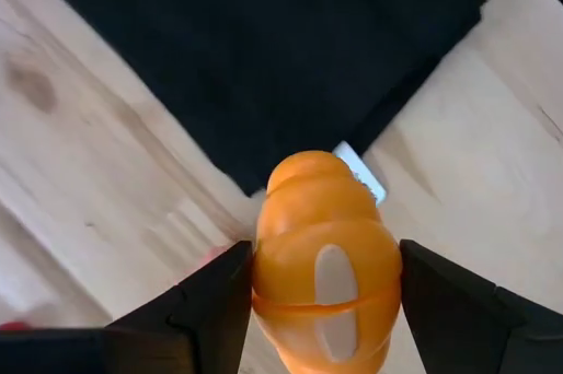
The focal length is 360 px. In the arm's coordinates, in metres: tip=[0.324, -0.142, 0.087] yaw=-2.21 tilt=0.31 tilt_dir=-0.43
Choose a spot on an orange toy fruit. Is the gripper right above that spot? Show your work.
Orange toy fruit: at (326, 266)
Where the gripper would land: (331, 259)
Error right in the picture: about -0.002 m
Error up in the picture: about 0.003 m
Picture right, in the arm's axes = (cos(yaw), sin(yaw)) = (cos(-2.21), sin(-2.21)) = (-0.597, -0.803)
Picture up, in the arm's axes = (-sin(yaw), cos(yaw)) = (0.803, -0.597)
Move = error right * picture right + error up * picture up = -0.002 * (-0.597, -0.803) + 0.003 * (0.803, -0.597) = (0.004, 0.000) m
New position = tip + move = (0.324, -0.142) + (0.004, 0.000) = (0.328, -0.142) m
Length of the move = sqrt(0.004^2 + 0.000^2) = 0.004 m
Lined up (within 0.02 m)? 0.004 < 0.02, so yes
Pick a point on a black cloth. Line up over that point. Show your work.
Black cloth: at (283, 74)
Where the gripper would land: (331, 259)
Error right in the picture: about -0.025 m
Error up in the picture: about 0.085 m
Picture right, in the arm's axes = (cos(yaw), sin(yaw)) = (cos(-2.21), sin(-2.21)) = (-0.597, -0.803)
Picture up, in the arm's axes = (-sin(yaw), cos(yaw)) = (0.803, -0.597)
Move = error right * picture right + error up * picture up = -0.025 * (-0.597, -0.803) + 0.085 * (0.803, -0.597) = (0.083, -0.031) m
New position = tip + move = (0.324, -0.142) + (0.083, -0.031) = (0.407, -0.173) m
Length of the move = sqrt(0.083^2 + (-0.031)^2) = 0.089 m
Lined up to begin with (within 0.02 m)? 0.089 >= 0.02, so no
